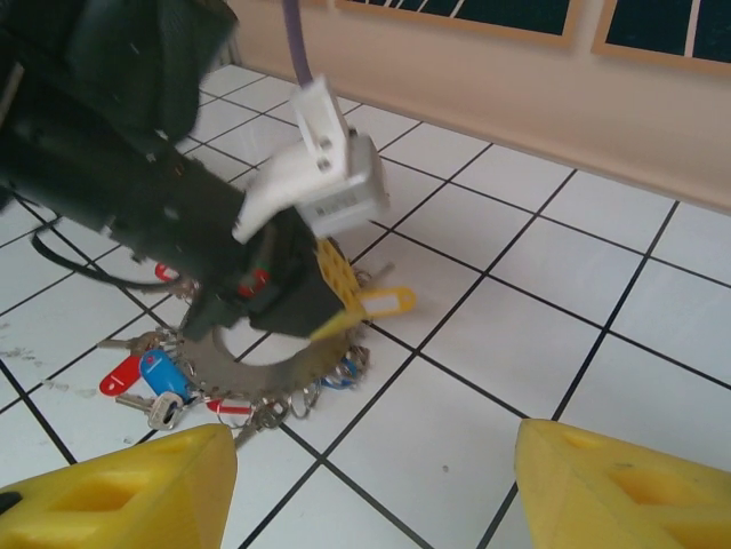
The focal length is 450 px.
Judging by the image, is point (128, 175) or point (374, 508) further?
point (374, 508)

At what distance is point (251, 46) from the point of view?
0.776 metres

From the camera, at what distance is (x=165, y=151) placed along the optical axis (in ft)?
0.681

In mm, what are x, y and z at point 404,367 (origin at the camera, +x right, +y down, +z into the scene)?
(28, 62, 319)

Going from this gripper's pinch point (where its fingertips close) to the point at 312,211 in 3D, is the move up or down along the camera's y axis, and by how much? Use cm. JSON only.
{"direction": "up", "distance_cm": 6.7}

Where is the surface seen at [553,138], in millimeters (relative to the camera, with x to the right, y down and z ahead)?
(218, -163, 521)

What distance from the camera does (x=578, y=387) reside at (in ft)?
0.981

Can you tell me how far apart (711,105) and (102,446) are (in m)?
0.569

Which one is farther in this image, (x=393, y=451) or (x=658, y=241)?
(x=658, y=241)

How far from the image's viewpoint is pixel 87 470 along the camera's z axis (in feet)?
0.231

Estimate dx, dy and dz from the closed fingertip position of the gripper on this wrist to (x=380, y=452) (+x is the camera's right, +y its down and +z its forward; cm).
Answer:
(0.8, 7.2, 18.3)

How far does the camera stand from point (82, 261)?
420 mm

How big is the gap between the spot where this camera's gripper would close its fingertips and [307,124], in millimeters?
164

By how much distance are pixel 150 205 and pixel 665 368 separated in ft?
1.095

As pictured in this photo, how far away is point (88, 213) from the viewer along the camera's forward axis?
204mm

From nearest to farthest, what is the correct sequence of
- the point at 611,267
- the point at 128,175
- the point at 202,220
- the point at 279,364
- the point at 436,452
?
the point at 128,175 < the point at 202,220 < the point at 436,452 < the point at 279,364 < the point at 611,267

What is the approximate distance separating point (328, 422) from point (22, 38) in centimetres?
24.4

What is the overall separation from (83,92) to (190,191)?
2.36 inches

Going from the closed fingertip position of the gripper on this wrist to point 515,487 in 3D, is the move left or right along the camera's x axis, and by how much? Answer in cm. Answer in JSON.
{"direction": "right", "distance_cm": 8.4}

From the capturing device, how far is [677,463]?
6.9 centimetres

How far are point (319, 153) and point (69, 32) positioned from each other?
104mm

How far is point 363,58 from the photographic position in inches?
25.13

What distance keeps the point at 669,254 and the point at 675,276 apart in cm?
2.6

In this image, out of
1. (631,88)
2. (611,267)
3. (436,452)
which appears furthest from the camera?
(631,88)

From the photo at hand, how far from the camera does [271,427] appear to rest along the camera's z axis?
291 mm

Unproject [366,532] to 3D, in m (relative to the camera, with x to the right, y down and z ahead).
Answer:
(0.000, 0.138, 0.245)

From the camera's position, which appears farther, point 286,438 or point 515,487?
point 286,438
